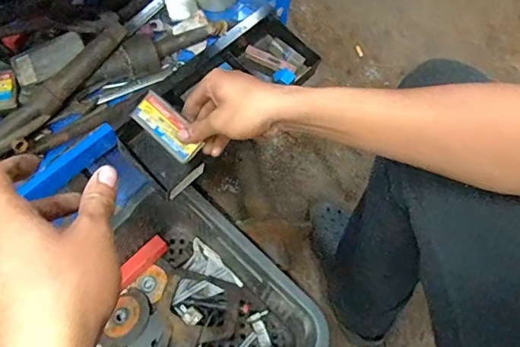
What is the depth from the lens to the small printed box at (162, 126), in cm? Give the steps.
Edges: (140, 101), (196, 154)
Physical size parallel to the image plane ≈ 8.6 cm
Apparent size = √((196 − 140)² + (154 − 101)²) = 77 px
Focal length ≈ 450 px
Depth = focal length × physical size ÷ apparent size = 450 × 8.6 ÷ 77 = 50.3 cm
